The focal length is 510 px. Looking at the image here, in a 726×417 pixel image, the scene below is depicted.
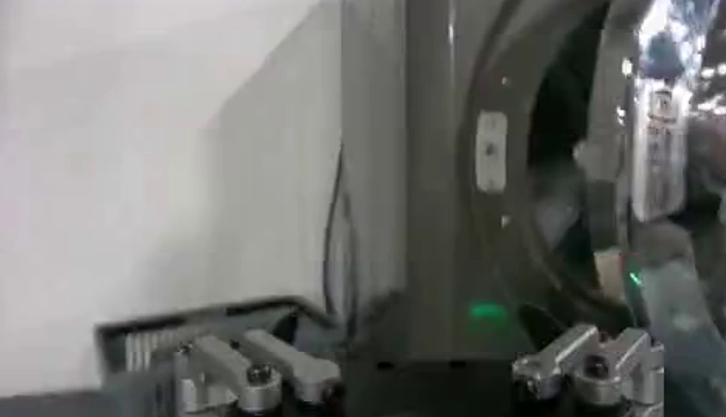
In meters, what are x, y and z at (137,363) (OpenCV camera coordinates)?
(-0.384, 0.264, 0.900)

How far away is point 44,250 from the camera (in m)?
1.183

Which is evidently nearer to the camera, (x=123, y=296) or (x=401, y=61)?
(x=401, y=61)

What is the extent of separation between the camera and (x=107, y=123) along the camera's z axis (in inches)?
47.11

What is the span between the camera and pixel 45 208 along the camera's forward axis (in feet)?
3.869

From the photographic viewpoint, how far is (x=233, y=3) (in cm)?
124.7

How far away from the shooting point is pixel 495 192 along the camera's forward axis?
1.741 feet

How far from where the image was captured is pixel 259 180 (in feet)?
4.166

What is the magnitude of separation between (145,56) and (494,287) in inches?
40.11

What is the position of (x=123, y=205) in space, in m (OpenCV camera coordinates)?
(-0.550, -0.008, 1.210)

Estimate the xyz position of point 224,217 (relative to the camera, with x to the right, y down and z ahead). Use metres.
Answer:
(-0.332, 0.021, 1.255)

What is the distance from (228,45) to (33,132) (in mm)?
471

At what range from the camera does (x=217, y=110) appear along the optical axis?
49.07 inches

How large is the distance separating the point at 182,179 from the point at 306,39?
0.458m

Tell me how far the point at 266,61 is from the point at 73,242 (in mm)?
610

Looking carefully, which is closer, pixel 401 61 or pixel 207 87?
pixel 401 61

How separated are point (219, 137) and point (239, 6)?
0.322 metres

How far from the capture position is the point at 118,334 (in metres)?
0.955

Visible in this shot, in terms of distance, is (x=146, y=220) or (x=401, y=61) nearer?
(x=401, y=61)

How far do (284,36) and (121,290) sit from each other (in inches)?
28.30

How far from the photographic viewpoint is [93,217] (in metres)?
1.199
